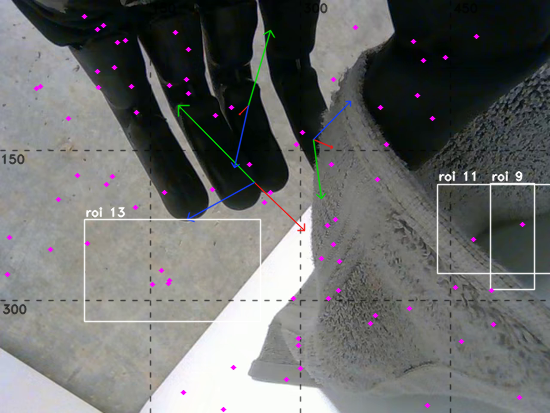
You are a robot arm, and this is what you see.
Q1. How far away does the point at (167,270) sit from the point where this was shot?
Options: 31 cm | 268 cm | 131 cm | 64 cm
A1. 64 cm

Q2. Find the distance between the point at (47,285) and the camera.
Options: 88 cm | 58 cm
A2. 58 cm

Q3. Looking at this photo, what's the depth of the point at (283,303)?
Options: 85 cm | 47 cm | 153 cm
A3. 47 cm

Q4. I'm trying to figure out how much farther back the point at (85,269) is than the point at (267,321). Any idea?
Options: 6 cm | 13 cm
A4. 13 cm

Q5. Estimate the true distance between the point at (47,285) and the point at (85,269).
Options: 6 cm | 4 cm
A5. 6 cm

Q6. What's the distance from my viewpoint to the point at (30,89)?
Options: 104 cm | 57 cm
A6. 57 cm

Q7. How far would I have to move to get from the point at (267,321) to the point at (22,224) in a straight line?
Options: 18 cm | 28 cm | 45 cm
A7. 45 cm

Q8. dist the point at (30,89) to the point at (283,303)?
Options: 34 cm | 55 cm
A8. 55 cm

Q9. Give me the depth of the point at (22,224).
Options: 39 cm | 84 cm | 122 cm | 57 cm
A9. 57 cm

